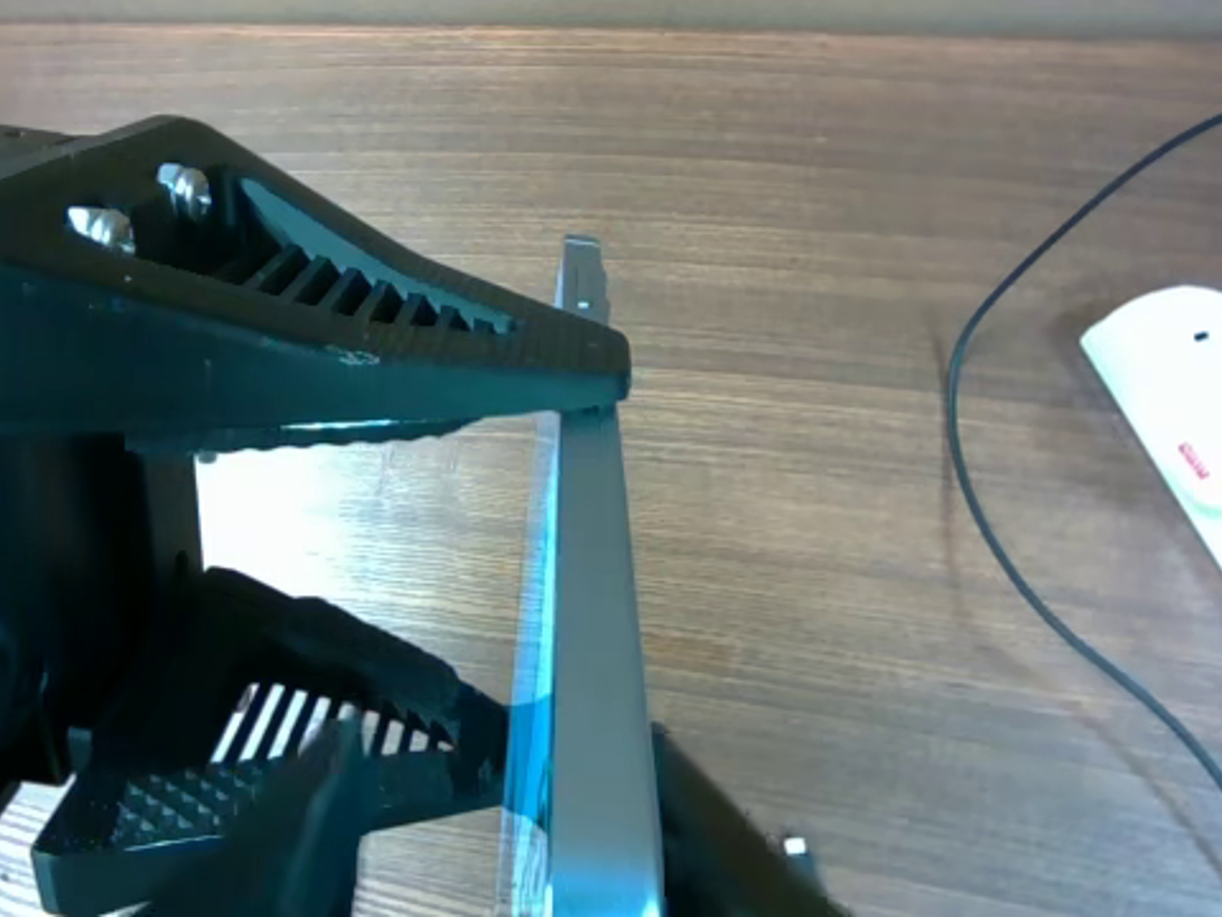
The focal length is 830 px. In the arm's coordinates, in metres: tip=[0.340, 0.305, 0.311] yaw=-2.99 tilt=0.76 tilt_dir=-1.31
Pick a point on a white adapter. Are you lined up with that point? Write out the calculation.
White adapter: at (1218, 408)
Spot straight below the gripper: (524, 751)
Error right in the image ≈ 0.290 m
Error up in the image ≈ 0.140 m
Image right, in the arm's axes = (cos(yaw), sin(yaw)) = (cos(-2.99), sin(-2.99)) = (-0.989, -0.151)
Image up, in the arm's axes = (-sin(yaw), cos(yaw)) = (0.151, -0.989)
Move = error right × image right + error up × image up = 0.290 × (-0.989, -0.151) + 0.140 × (0.151, -0.989) = (-0.266, -0.182) m
New position = tip + move = (0.340, 0.305) + (-0.266, -0.182) = (0.074, 0.123) m
Length of the move = √((-0.266)² + (-0.182)²) = 0.322 m
Lined up (within 0.02 m)? 0.322 ≥ 0.02, so no
